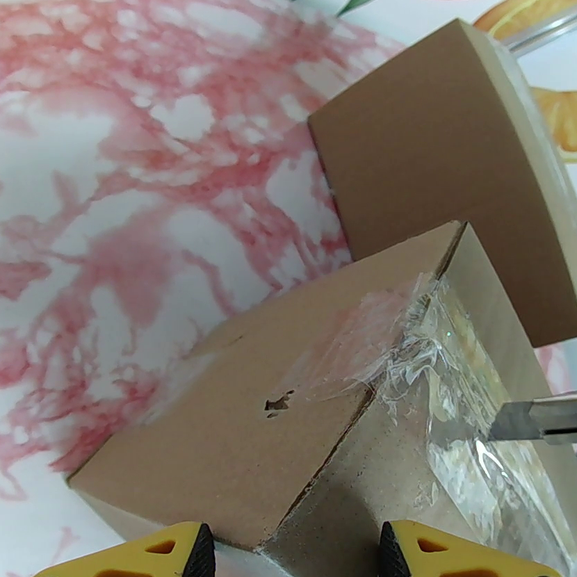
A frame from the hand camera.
Question: Should someone push the blade at x=517, y=420 rightward, as the camera sees it, to bring it within the gripper's reach?
Answer: no

Question: A person stands in front of the camera, facing it. Which of their hands, left or right, is nearer to the blade at x=517, y=420?
Answer: left

